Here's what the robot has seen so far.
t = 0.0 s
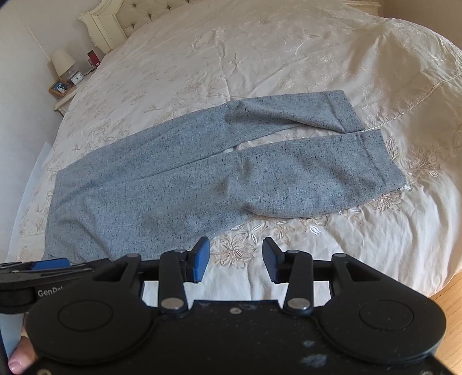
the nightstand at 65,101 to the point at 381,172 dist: 2132 mm
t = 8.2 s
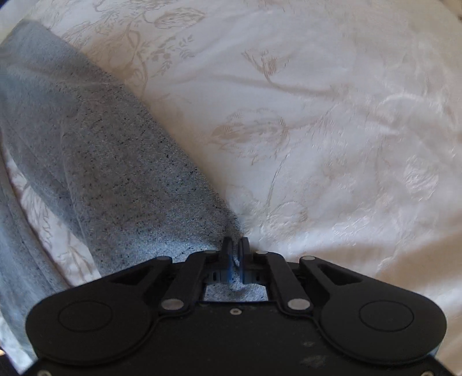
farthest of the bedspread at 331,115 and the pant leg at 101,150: the bedspread
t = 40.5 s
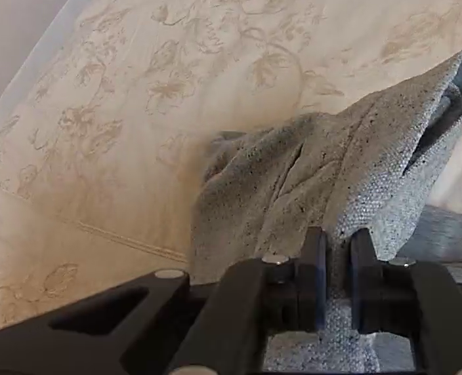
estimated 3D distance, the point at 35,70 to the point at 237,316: 1581 mm
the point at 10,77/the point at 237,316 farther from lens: the point at 10,77
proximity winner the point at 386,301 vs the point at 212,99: the point at 386,301
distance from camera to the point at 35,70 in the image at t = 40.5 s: 1473 mm
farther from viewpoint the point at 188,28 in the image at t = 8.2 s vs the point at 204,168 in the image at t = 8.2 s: the point at 188,28 in the image at t = 8.2 s
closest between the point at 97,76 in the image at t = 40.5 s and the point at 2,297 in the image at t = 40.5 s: the point at 2,297 in the image at t = 40.5 s
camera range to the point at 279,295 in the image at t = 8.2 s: 62 mm
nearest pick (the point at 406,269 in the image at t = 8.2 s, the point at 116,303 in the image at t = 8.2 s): the point at 116,303 in the image at t = 8.2 s
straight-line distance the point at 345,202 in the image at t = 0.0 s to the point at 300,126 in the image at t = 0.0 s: 192 mm
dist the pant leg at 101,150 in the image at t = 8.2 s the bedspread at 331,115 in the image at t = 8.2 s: 191 mm
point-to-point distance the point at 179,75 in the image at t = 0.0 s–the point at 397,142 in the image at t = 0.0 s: 679 mm
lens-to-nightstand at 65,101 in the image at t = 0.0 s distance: 1300 mm
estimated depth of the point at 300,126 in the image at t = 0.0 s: 423 mm
